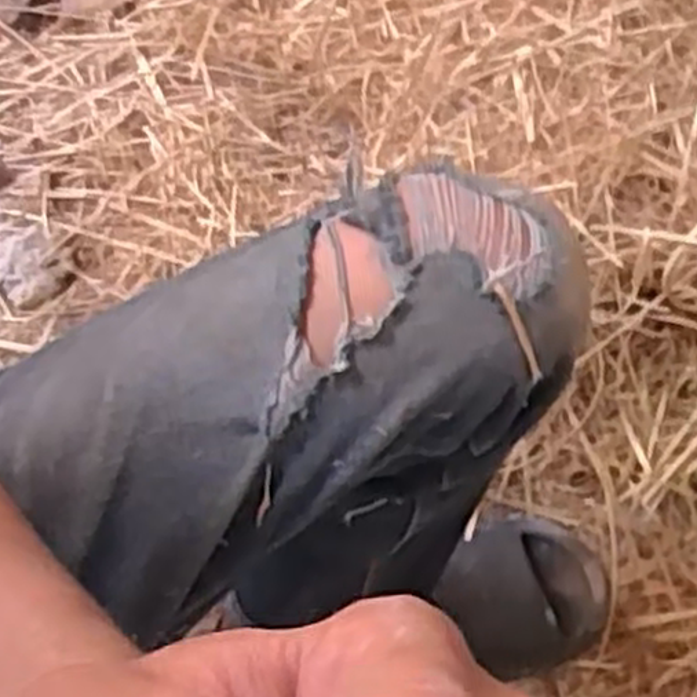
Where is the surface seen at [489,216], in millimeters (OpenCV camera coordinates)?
(57, -54, 438)

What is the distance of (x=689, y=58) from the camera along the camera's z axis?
752 mm

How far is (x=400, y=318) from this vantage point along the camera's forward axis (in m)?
0.42

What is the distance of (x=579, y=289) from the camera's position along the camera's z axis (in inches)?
17.77

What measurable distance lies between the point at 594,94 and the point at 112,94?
0.53m

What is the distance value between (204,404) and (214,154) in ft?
2.03

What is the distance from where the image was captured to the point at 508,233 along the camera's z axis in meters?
0.43

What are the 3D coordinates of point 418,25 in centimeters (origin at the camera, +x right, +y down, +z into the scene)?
(5.8, -27.0, 89.1)

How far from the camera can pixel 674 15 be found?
29.76 inches

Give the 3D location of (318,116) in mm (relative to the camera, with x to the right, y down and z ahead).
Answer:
(-29, -226, 1034)

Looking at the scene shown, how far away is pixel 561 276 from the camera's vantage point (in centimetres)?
43.8

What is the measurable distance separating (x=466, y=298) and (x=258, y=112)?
2.283 ft

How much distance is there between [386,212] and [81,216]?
2.270 feet

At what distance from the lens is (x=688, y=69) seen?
754mm

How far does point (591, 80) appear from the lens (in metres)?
0.78

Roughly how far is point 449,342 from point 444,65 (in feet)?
1.53

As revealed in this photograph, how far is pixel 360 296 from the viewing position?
43.0cm

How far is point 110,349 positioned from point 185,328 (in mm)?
41
